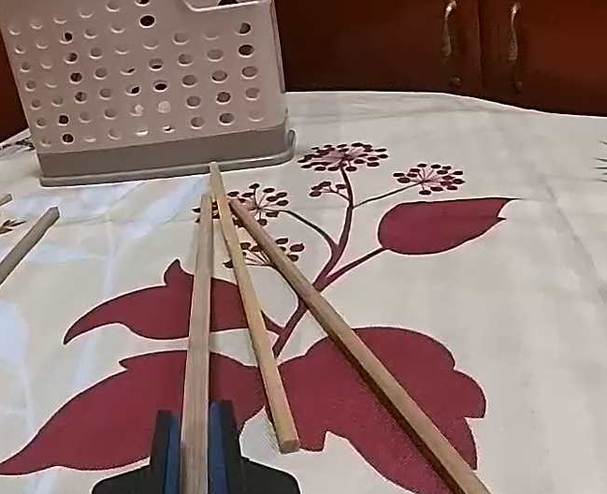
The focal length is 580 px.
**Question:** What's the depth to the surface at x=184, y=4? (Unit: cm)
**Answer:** 31.8 cm

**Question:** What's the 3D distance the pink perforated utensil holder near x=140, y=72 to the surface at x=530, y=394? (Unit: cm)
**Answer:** 28.8 cm

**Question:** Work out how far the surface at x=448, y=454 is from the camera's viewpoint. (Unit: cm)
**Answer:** 15.0 cm

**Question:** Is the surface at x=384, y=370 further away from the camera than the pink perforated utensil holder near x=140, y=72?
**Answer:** nope

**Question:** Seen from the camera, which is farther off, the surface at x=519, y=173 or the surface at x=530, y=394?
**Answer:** the surface at x=519, y=173

